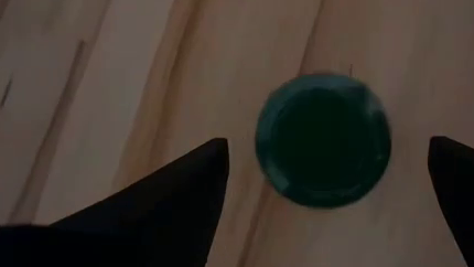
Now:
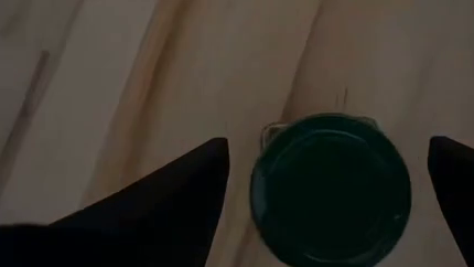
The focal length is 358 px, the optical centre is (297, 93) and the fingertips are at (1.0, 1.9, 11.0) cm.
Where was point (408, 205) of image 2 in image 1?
[386, 148]
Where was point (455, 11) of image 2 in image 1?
out of view
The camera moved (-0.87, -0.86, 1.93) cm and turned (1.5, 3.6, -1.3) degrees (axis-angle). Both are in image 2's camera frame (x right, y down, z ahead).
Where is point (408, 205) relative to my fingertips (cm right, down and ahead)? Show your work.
Same point in image 1: (386, 148)
Lens distortion: small
With the camera's turn undone = (386, 148) rotated by (-1.5, -3.6, 1.3) degrees = (361, 159)
Parallax in x = 361 - 408 = -47 px
Pixels from centre = 361 - 297 = 64 px
Depth = (focal length * move right - pixels from centre * move ahead) / parallax = (358 * (-0.87) - 64 * 1.93) / (-47) = (-311.46 - 123.52) / (-47) = -434.98 / (-47) = 9.3 cm
Right of the camera = (x - centre x) * depth / focal length = (408 - 297) * 9.3 / 358 = 2.9 cm
Down from the camera = (y - centre y) * depth / focal length = (205 - 93) * 9.3 / 358 = 2.9 cm
Offset = (right, down, depth) - fingertips = (2.9, 2.9, 9.3) - (1.0, 1.9, 11.0) = (1.9, 1.0, -1.7) cm
Would closing now pinch that exact spot? yes
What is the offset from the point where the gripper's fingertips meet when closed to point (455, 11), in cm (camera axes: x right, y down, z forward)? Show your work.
Same point in image 1: out of view, so can't triangulate
Estimated depth ≈ 21.4 cm
Right of the camera = (x - centre x) * depth / focal length = (455 - 297) * 21.4 / 358 = 9.4 cm
Down from the camera = (y - centre y) * depth / focal length = (11 - 93) * 21.4 / 358 = -4.9 cm
Offset = (right, down, depth) - fingertips = (9.4, -4.9, 21.4) - (1.0, 1.9, 11.0) = (8.4, -6.8, 10.4) cm
Would closing now pinch that exact spot? no
